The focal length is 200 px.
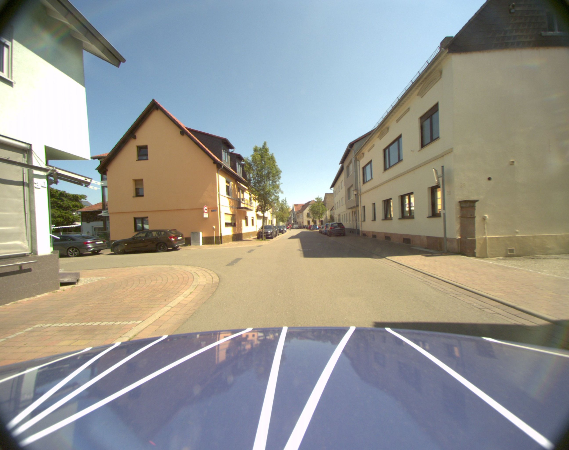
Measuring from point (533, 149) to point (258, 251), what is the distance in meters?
12.7

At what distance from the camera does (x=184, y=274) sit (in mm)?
6881

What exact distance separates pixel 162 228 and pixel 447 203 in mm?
18677

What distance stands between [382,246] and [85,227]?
33098 millimetres

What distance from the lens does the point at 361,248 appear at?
353 inches

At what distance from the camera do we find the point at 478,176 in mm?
7900

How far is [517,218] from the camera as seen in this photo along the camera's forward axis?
7863 millimetres

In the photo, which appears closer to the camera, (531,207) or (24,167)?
(24,167)

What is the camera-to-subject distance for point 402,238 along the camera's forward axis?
36.1 feet

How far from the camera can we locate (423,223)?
33.7 feet

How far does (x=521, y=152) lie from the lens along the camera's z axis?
25.6 feet

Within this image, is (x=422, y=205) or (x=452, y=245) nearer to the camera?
(x=452, y=245)

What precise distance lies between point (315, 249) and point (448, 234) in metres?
5.57

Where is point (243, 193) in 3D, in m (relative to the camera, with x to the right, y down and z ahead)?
(-4.99, -3.96, 23.64)

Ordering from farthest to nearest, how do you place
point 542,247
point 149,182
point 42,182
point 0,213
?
point 149,182 > point 542,247 > point 42,182 > point 0,213

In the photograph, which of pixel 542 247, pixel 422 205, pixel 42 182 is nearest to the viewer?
pixel 42 182

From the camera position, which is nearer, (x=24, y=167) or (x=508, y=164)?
(x=24, y=167)

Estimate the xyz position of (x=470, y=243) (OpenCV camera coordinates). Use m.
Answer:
(7.04, 0.62, 7.62)

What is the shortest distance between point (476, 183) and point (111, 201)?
77.6 ft

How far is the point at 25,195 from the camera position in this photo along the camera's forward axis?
462cm

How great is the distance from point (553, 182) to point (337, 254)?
8866mm

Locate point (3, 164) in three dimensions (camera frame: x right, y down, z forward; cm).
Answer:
(-591, -131, 419)

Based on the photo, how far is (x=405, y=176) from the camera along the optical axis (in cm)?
1169
